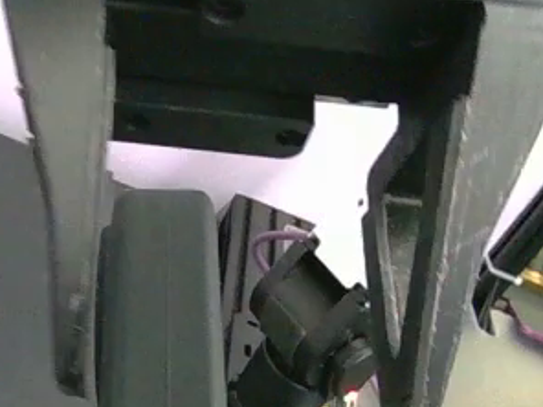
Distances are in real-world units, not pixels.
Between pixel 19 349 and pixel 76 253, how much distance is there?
40.1 cm

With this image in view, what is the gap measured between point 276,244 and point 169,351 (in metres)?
0.662

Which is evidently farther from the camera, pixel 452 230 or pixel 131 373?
pixel 452 230

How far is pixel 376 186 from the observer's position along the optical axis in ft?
0.600

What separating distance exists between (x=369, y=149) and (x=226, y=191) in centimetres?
15.9

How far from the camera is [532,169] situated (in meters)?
0.778

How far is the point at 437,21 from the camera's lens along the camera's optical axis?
153 mm

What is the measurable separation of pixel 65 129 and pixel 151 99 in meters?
0.051

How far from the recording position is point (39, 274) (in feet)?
1.839

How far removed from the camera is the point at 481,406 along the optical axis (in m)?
0.691

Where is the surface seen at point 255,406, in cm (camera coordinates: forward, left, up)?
(51.2, 1.1, -14.5)

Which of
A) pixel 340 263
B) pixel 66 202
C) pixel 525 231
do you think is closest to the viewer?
pixel 66 202

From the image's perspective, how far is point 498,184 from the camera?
14.3 cm

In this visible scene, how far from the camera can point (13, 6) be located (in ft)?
0.430

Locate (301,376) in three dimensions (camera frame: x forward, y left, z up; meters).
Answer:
(0.469, -0.019, -0.112)

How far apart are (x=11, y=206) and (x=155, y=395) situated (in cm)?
59.0

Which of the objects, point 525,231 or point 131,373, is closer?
point 131,373

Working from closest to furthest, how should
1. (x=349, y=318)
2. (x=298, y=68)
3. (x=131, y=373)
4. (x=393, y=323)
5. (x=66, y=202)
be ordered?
(x=131, y=373), (x=66, y=202), (x=393, y=323), (x=298, y=68), (x=349, y=318)

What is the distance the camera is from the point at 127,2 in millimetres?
159

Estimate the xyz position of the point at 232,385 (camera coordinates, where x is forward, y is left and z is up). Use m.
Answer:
(0.543, 0.030, -0.139)

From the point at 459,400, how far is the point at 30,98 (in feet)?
2.049

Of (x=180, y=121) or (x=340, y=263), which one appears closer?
(x=180, y=121)

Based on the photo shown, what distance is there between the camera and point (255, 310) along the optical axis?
480mm
